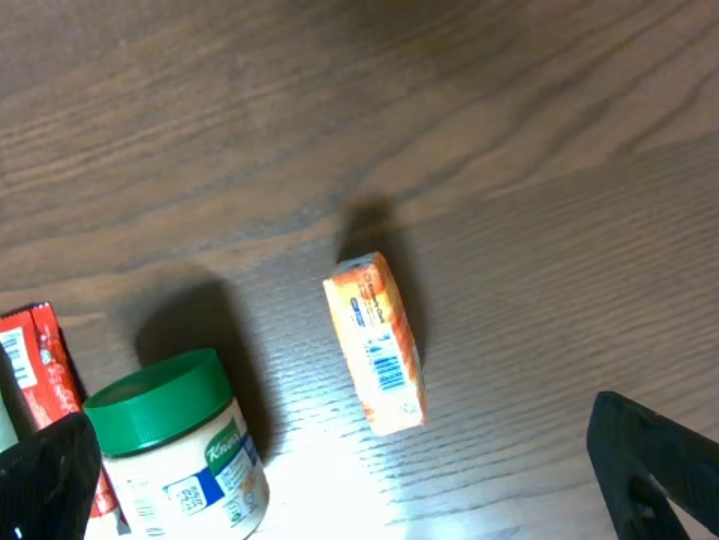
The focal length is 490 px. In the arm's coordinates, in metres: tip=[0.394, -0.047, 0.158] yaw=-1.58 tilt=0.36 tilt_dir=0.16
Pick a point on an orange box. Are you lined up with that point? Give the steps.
Orange box: at (370, 321)
Spot straight below the gripper: (348, 330)
Gap right in the image ≈ 0.009 m
Gap up in the image ≈ 0.004 m
Image right, in the arm's axes = (cos(yaw), sin(yaw)) = (cos(-1.58), sin(-1.58)) = (-0.009, -1.000)
Image up, in the arm's axes = (-sin(yaw), cos(yaw)) = (1.000, -0.009)
Move = gap right · image right + gap up · image up = 0.009 · (-0.009, -1.000) + 0.004 · (1.000, -0.009) = (0.004, -0.009) m
New position = tip + move = (0.394, -0.047) + (0.004, -0.009) = (0.398, -0.056) m
Distance to move = √(0.004² + (-0.009)²) = 0.010 m
Lined up (within 0.02 m)? 0.010 < 0.02, so yes
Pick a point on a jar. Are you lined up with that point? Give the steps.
Jar: at (180, 458)
Spot straight below the gripper: (348, 330)
Gap right in the image ≈ -0.071 m
Gap up in the image ≈ -0.056 m
Image right, in the arm's axes = (cos(yaw), sin(yaw)) = (cos(-1.58), sin(-1.58)) = (-0.009, -1.000)
Image up, in the arm's axes = (-sin(yaw), cos(yaw)) = (1.000, -0.009)
Move = gap right · image right + gap up · image up = -0.071 · (-0.009, -1.000) + (-0.056) · (1.000, -0.009) = (-0.055, 0.072) m
New position = tip + move = (0.394, -0.047) + (-0.055, 0.072) = (0.339, 0.025) m
Distance to move = √((-0.055)² + 0.072²) = 0.091 m
Lined up (within 0.02 m)? 0.091 ≥ 0.02, so no
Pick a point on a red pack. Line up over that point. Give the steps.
Red pack: at (27, 329)
Spot straight below the gripper: (348, 330)
Gap right in the image ≈ -0.180 m
Gap up in the image ≈ -0.014 m
Image right, in the arm's axes = (cos(yaw), sin(yaw)) = (cos(-1.58), sin(-1.58)) = (-0.009, -1.000)
Image up, in the arm's axes = (-sin(yaw), cos(yaw)) = (1.000, -0.009)
Move = gap right · image right + gap up · image up = -0.180 · (-0.009, -1.000) + (-0.014) · (1.000, -0.009) = (-0.012, 0.180) m
New position = tip + move = (0.394, -0.047) + (-0.012, 0.180) = (0.382, 0.133) m
Distance to move = √((-0.012)² + 0.180²) = 0.180 m
Lined up to begin with (within 0.02 m)? 0.180 ≥ 0.02, so no
